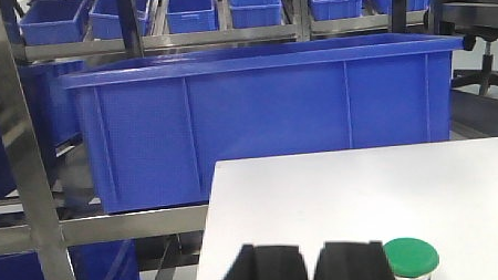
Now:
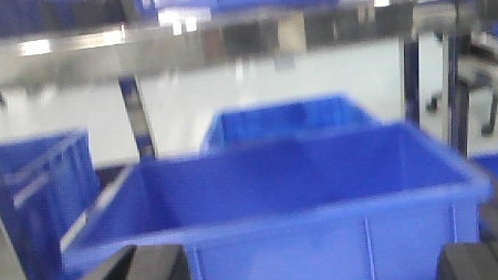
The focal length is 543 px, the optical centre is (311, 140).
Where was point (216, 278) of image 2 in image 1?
[202, 113]
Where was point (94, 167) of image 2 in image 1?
hidden
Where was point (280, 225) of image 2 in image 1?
[264, 61]
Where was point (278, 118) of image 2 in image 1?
hidden
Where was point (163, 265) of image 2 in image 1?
on the gripper
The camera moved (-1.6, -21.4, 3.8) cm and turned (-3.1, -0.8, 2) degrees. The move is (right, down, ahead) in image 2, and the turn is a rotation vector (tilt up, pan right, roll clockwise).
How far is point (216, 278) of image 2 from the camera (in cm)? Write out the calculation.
In image 1: (202, 113)
Lens distortion: small
Without the rotation = (202, 113) rotated by (3.1, 0.8, -2) degrees = (208, 87)
Shift in y = 87 − 278 = -191 px
Pixels from centre = 87 − 140 = -53 px
Depth = (focal length × move down − pixels from centre × move ahead) ÷ shift = (543 × (-21.4) − (-53) × 3.8) ÷ (-191) = (-11620.2 − (-201.4)) ÷ (-191) = -11418.8 ÷ (-191) = 59.8 cm
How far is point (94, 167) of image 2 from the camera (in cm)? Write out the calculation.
In image 1: hidden, so can't triangulate
Depth ≈ 130.1 cm
